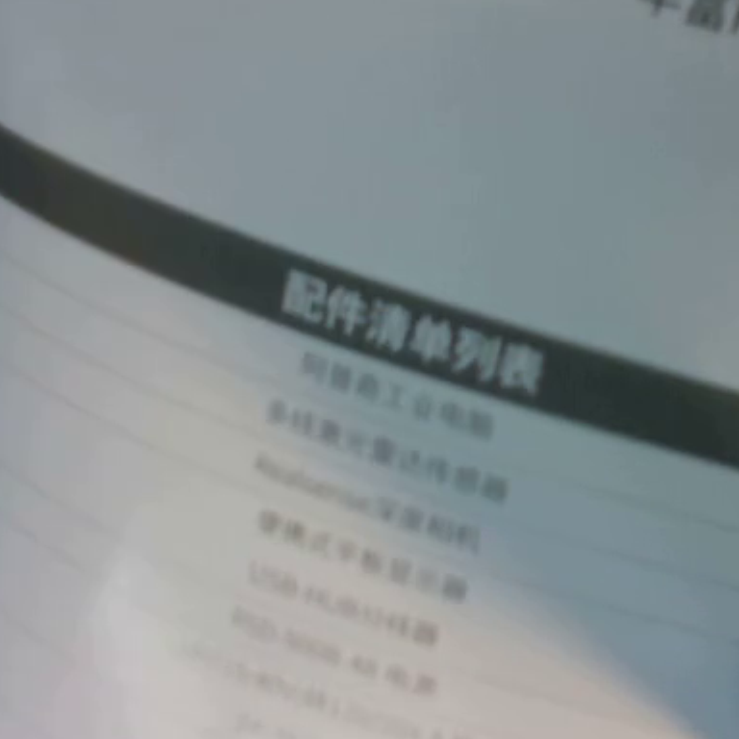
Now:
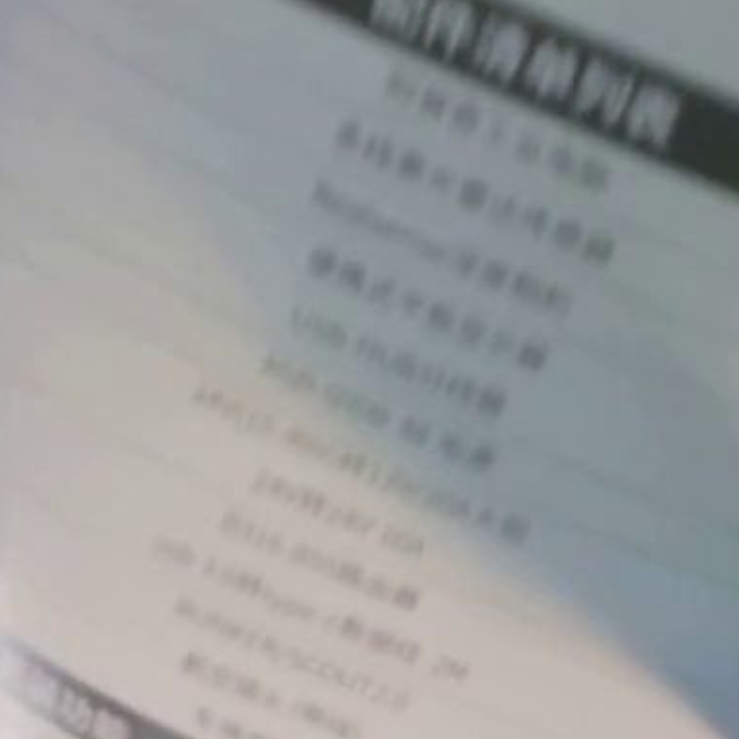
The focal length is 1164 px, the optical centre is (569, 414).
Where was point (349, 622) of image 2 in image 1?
out of view
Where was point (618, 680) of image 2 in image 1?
out of view
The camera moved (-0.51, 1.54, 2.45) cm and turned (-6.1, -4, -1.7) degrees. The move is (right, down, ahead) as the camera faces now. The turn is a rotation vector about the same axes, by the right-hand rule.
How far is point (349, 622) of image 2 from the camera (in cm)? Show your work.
In image 1: out of view, so can't triangulate
Estimated depth ≈ 12.8 cm
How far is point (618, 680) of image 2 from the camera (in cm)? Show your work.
In image 1: out of view, so can't triangulate
Estimated depth ≈ 12.3 cm
